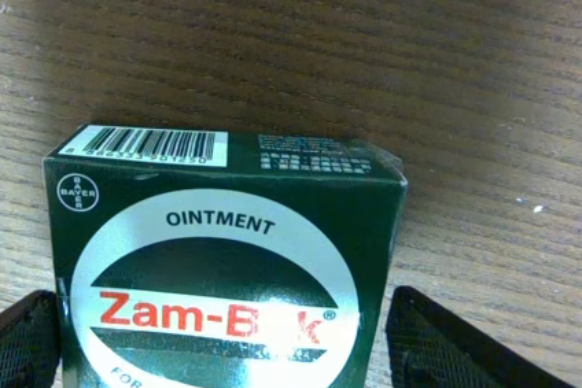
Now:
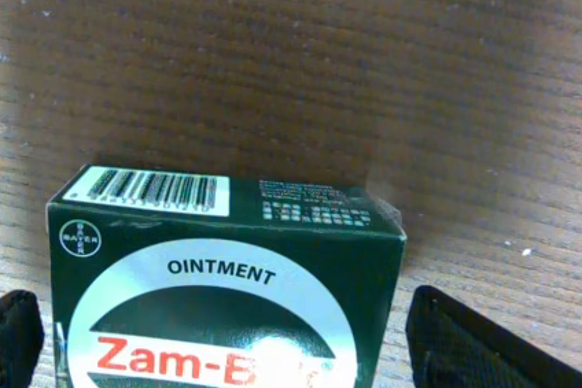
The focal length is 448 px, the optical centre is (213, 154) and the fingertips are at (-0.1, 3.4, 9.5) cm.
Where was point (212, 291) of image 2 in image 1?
[211, 242]
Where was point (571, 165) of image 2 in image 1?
out of view
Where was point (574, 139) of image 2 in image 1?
out of view
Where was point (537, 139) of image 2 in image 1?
[553, 91]
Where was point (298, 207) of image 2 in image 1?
[297, 157]
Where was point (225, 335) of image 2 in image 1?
[226, 286]
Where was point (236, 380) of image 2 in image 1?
[239, 331]
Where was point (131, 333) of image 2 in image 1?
[132, 287]
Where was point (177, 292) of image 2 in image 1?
[177, 244]
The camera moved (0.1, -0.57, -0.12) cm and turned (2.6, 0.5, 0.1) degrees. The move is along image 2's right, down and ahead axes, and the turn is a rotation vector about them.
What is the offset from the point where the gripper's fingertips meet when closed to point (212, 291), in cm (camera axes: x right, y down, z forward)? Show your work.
In image 1: (211, 242)
Lens distortion: small
With the camera's turn undone = (211, 242) rotated by (-2.6, -0.5, -0.1) degrees = (207, 263)
Shift in y = 263 - 291 = -28 px
Pixels from centre = 263 - 154 = 109 px
Depth = (focal length * move down - pixels from centre * move ahead) / shift = (448 * (-0.57) - 109 * (-0.12)) / (-28) = (-255.36 - (-13.08)) / (-28) = -242.28 / (-28) = 8.7 cm
Right of the camera = (x - centre x) * depth / focal length = (212 - 213) * 8.7 / 448 = 0.0 cm
Down from the camera = (y - centre y) * depth / focal length = (291 - 154) * 8.7 / 448 = 2.7 cm
From the fingertips = (right, down, depth) - fingertips = (0.0, 2.7, 8.7) - (-0.1, 3.4, 9.5) = (0.1, -0.7, -0.8) cm
Is that point where the fingertips would close? maybe
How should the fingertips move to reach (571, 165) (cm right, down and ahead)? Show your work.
In image 1: out of view, so can't triangulate
Depth by eye ~ 9.7 cm
Right of the camera ~ 7.9 cm
Down from the camera ~ 0.2 cm
From the fingertips = (right, down, depth) - fingertips = (7.9, 0.2, 9.7) - (-0.1, 3.4, 9.5) = (8.0, -3.2, 0.2) cm
Is that point where the fingertips would close? no
